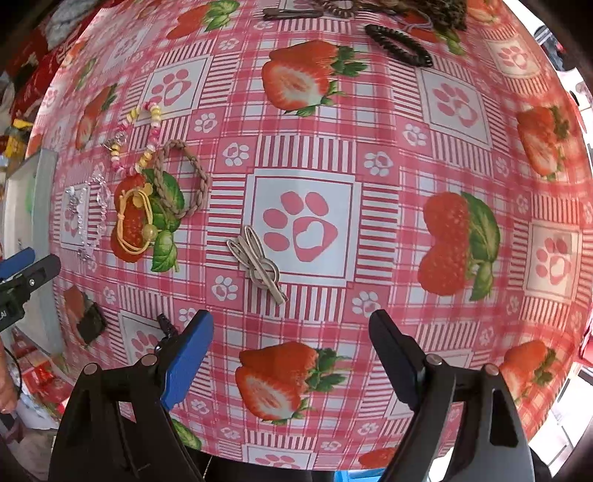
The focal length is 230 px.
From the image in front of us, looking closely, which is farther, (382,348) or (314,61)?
(314,61)

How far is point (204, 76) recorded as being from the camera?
0.472 feet

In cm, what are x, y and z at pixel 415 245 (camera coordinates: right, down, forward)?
(8.5, -0.6, 14.0)

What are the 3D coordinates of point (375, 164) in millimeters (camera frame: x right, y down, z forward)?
(57, -60, 139)

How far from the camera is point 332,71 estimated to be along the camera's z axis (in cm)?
13.5

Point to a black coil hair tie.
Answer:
(400, 45)

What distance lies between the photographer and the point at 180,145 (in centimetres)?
14.4

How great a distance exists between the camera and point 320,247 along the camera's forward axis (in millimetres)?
146

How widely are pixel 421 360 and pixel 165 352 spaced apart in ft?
0.316

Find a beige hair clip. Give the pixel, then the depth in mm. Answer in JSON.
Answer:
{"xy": [258, 263], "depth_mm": 148}

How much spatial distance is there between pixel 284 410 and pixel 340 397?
0.157ft

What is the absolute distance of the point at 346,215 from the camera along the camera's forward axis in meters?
0.143

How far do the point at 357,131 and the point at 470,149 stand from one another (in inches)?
3.95

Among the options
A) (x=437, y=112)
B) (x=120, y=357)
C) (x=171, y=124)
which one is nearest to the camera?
(x=437, y=112)

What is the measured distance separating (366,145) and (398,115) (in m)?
0.040

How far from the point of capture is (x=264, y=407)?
0.160 metres

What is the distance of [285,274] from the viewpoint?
149 millimetres

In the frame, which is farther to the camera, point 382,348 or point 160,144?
point 160,144

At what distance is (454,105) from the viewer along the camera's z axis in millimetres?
126
